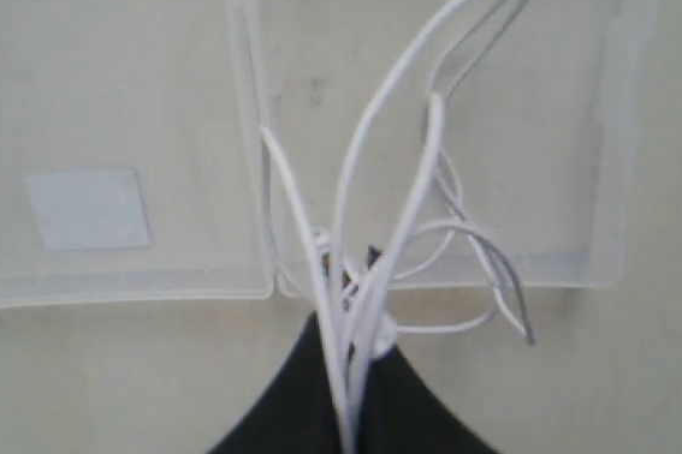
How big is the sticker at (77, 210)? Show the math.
True size: about 3.1 cm
Endpoints: (35, 213), (141, 207)
Size in pixels = sqrt((141 - 35)^2 + (213 - 207)^2) = 106 px
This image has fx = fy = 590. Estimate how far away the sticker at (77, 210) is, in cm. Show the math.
Distance = focal length * true size / size in pixels = 590 * 3.1 / 106 = 17.3 cm
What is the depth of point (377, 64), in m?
0.154
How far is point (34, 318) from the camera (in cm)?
18.8
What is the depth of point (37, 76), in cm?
15.6
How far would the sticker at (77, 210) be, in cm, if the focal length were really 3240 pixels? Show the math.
Distance = focal length * true size / size in pixels = 3240 * 3.1 / 106 = 94.8 cm
